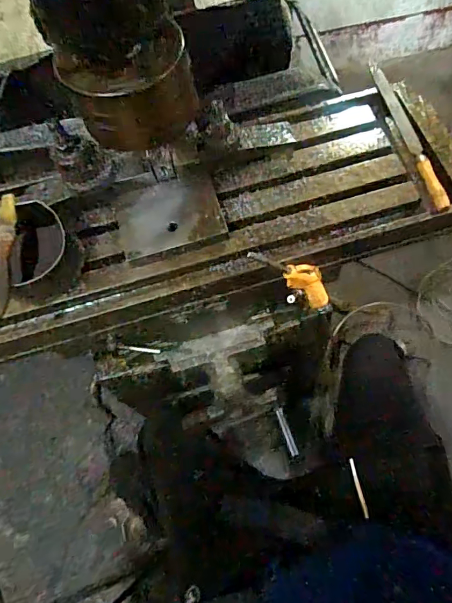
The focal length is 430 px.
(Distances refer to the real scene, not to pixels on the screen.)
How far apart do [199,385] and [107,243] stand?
0.27 m

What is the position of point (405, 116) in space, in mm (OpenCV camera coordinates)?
(257, -264, 588)

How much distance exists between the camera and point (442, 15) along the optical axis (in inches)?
66.69

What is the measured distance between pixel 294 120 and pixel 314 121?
2.9 cm

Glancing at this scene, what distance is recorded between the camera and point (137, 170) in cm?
55.3

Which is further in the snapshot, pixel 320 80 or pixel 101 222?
pixel 320 80

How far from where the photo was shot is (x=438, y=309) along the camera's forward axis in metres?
1.38

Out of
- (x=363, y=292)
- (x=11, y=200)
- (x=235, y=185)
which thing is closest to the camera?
(x=11, y=200)

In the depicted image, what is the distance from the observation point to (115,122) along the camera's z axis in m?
0.52

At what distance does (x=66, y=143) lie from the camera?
0.51 m

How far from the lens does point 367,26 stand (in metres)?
1.70

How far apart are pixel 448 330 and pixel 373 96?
1.00 metres

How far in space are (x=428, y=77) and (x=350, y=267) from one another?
3.949 ft

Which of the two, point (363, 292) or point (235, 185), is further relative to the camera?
point (363, 292)

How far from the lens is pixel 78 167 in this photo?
1.720 feet

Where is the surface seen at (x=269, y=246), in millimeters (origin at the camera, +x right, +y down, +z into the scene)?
(56, -70, 541)

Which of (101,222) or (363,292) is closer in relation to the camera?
(101,222)

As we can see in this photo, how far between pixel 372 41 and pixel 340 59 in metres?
0.16

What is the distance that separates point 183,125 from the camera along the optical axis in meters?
0.54

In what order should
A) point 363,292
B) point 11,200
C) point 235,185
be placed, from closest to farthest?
point 11,200, point 235,185, point 363,292

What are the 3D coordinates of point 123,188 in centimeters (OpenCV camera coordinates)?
(-12.9, -14.5, 56.0)

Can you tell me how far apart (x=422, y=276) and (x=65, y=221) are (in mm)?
1214

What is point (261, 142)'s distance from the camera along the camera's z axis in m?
0.56
